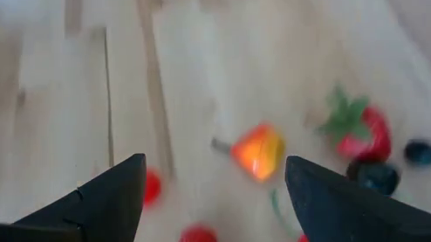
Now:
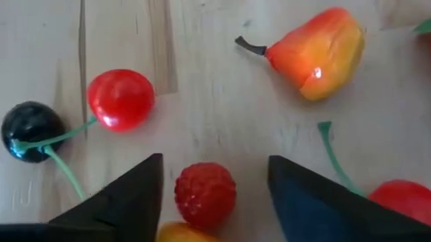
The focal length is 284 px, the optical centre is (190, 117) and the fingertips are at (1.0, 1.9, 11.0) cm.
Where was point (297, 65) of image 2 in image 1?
[246, 159]
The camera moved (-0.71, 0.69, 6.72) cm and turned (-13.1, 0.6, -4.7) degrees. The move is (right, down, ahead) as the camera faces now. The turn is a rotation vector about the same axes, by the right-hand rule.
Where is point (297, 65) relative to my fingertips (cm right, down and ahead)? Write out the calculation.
Match in image 1: (246, 159)
Lens distortion: small
Corrected for the turn = (246, 159) rotated by (13.1, -0.6, 4.7) degrees = (241, 98)
Shift in x = 241 - 297 = -56 px
Pixels from centre = 241 - 190 = 51 px
Depth = (focal length * move right - pixels from centre * move ahead) / shift = (284 * (-0.71) - 51 * 6.72) / (-56) = (-201.64 - 342.72) / (-56) = -544.36 / (-56) = 9.7 cm
Right of the camera = (x - centre x) * depth / focal length = (297 - 190) * 9.7 / 284 = 3.7 cm
Down from the camera = (y - centre y) * depth / focal length = (65 - 117) * 9.7 / 284 = -1.8 cm
Offset = (right, down, depth) - fingertips = (3.7, -1.8, 9.7) - (1.0, 1.9, 11.0) = (2.7, -3.7, -1.3) cm
Is that point where the fingertips would close? no
